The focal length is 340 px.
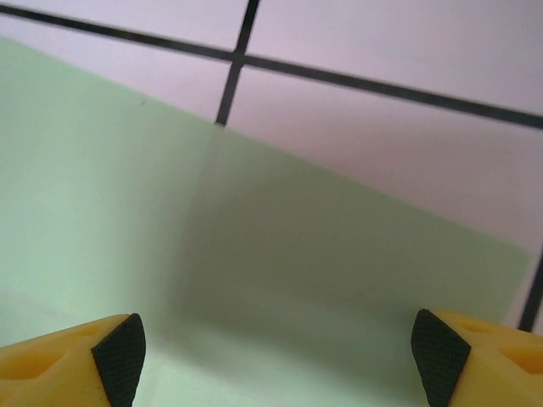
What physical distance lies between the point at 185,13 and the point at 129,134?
4.4 cm

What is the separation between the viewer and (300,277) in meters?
0.102

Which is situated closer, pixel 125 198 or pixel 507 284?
pixel 507 284

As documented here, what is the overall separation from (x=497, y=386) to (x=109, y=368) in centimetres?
8.0

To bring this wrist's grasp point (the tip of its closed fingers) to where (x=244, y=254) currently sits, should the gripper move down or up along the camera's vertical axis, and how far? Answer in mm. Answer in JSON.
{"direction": "up", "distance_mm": 19}

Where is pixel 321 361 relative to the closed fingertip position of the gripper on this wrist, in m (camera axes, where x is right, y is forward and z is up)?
(0.013, 0.008, -0.012)

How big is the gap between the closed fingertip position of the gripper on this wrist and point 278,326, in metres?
0.010

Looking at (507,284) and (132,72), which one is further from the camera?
(132,72)

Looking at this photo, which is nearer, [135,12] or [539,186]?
[539,186]

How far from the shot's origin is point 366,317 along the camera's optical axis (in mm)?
98

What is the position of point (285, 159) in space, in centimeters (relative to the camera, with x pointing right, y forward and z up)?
(0.4, 10.3, 1.4)

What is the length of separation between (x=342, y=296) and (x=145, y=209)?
0.069 m

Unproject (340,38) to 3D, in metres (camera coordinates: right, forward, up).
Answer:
(0.021, 0.099, 0.050)

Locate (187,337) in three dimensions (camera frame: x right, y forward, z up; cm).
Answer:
(-2.7, 10.9, -4.2)

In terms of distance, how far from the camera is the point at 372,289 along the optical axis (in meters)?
0.098

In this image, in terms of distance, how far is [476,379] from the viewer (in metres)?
0.066

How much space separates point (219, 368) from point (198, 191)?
5.7 cm

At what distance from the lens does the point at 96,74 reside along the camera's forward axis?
0.115 meters

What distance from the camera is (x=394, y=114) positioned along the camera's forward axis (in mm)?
97

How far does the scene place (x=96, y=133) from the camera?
0.115 meters

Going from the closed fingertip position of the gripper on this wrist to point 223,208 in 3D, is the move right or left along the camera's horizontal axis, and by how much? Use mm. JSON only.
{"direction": "left", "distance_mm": 17}

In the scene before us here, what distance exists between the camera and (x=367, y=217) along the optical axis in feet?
0.322

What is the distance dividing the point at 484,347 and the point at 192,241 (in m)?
0.082

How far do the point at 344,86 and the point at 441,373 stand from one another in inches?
3.16

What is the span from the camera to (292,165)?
102 mm
